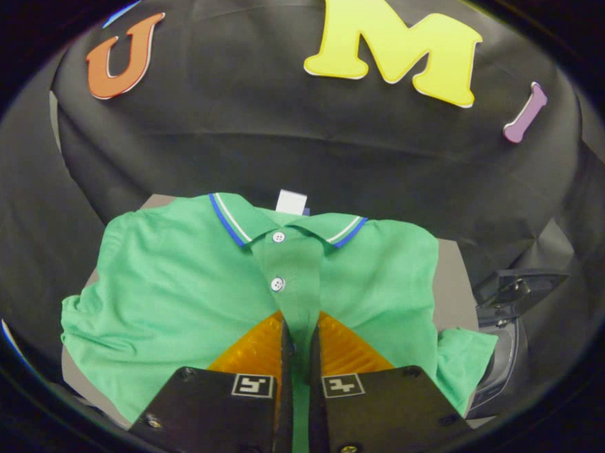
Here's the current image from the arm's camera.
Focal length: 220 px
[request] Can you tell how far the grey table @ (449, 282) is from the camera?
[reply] Its depth is about 17.1 cm.
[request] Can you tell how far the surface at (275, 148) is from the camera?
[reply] Its depth is about 48.1 cm.
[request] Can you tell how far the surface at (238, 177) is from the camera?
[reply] Its depth is about 55.8 cm.
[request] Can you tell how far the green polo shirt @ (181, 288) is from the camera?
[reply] Its depth is about 14.1 cm.
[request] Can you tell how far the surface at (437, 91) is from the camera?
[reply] Its depth is about 30.1 cm.
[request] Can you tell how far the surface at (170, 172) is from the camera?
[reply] Its depth is about 53.7 cm.
